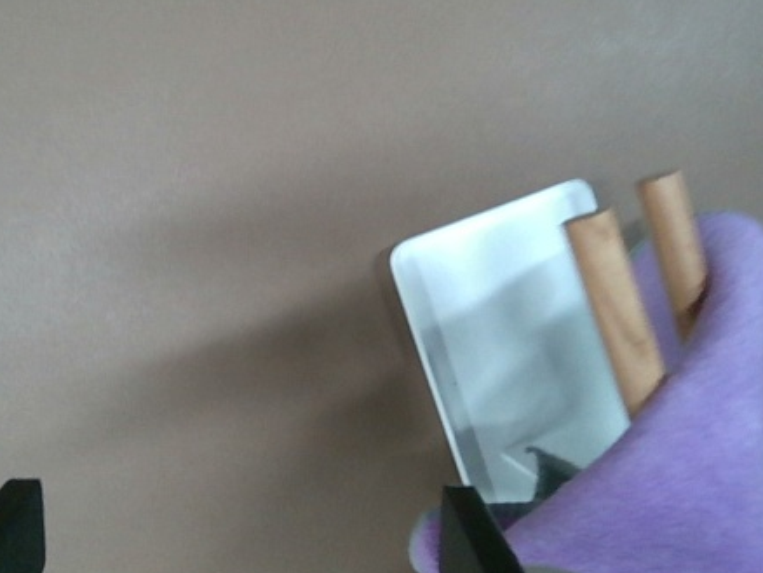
Please say whether the purple cloth near 687,514 lies to the right of the robot's hand.
Answer: yes
The purple cloth near 687,514: still ahead of the fingertips after they advance 80 millimeters in the direction they face?
Answer: no
